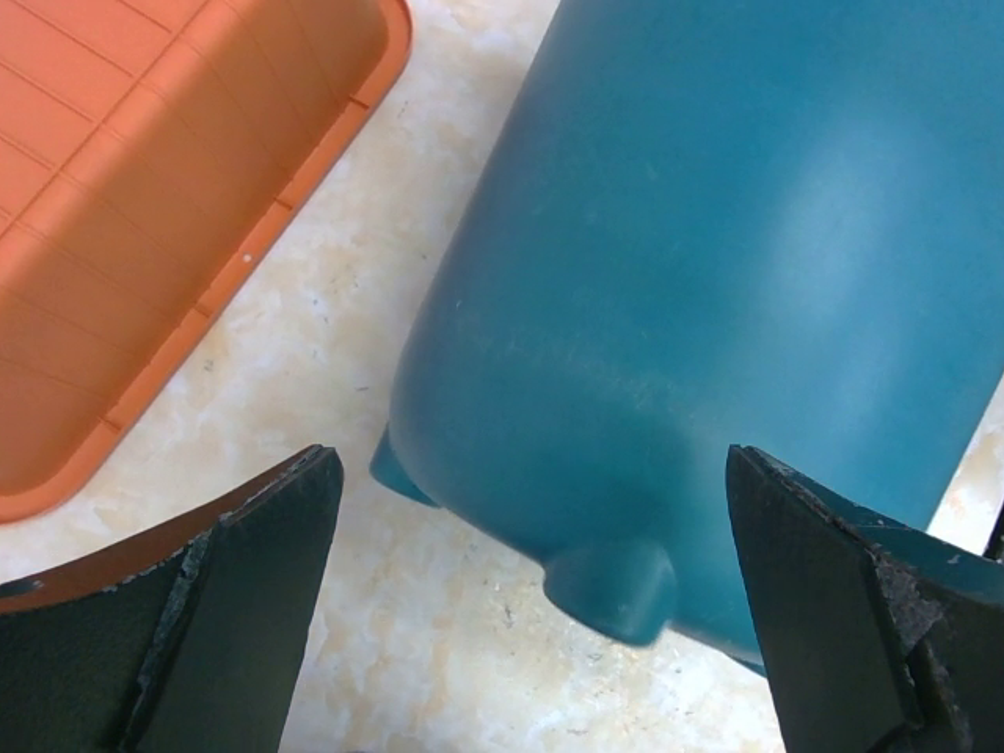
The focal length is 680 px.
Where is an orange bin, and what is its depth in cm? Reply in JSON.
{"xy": [101, 140], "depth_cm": 28.1}
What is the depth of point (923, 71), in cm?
18.6
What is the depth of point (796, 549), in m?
0.11
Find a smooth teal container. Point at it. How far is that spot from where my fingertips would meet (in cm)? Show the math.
Where the fingertips would meet: at (530, 464), depth ~ 14.9 cm
Smooth teal container: at (789, 179), depth ~ 18.4 cm
Forward = object depth - fingertip depth = 18.4 - 14.9 = 3.5 cm
Right of the fingertips ~ 7.1 cm
Down from the fingertips ~ -7.3 cm
Distance = sqrt(forward**2 + right**2 + down**2) = sqrt(3.5**2 + 7.1**2 + (-7.3)**2) = 10.8 cm
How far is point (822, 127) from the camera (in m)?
0.18
